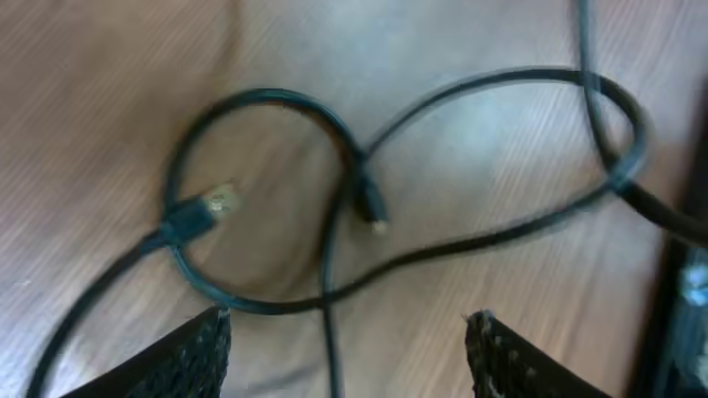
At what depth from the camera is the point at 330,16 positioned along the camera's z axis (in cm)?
18.8

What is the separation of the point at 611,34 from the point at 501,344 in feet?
1.098

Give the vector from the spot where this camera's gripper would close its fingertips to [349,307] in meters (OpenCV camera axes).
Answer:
(-0.002, 0.023, 0.093)

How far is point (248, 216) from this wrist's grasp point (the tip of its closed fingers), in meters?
0.091

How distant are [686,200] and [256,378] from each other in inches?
16.10

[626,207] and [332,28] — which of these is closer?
[332,28]

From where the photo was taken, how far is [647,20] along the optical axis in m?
0.325

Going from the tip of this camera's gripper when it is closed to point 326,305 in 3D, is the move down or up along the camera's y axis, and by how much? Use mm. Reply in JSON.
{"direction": "down", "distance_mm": 20}

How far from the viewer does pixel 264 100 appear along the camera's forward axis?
17.2cm

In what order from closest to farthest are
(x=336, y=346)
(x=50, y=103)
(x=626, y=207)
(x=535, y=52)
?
1. (x=50, y=103)
2. (x=336, y=346)
3. (x=535, y=52)
4. (x=626, y=207)

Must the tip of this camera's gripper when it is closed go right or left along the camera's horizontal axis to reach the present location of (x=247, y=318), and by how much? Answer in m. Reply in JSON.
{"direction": "left", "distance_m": 0.049}

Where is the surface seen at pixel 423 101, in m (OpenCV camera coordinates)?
(0.040, -0.058, 0.212)

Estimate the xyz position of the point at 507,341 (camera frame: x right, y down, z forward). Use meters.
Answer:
(0.032, 0.030, 0.076)

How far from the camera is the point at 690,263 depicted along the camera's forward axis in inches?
12.38

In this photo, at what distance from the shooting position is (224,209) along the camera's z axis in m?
0.163

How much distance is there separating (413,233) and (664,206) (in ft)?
0.913

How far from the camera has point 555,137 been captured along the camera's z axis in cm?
26.4

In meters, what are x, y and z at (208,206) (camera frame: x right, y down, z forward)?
(-0.065, 0.003, 0.159)

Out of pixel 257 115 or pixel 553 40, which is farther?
pixel 553 40

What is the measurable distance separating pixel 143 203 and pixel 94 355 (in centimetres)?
6.2

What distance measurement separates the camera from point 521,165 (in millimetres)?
247

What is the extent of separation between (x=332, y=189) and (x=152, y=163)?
0.083m

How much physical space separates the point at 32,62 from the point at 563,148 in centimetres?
30.8

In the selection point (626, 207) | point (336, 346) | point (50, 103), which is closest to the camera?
point (50, 103)

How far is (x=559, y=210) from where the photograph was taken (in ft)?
0.862

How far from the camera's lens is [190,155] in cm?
15.7

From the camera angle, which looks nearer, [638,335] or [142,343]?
[142,343]
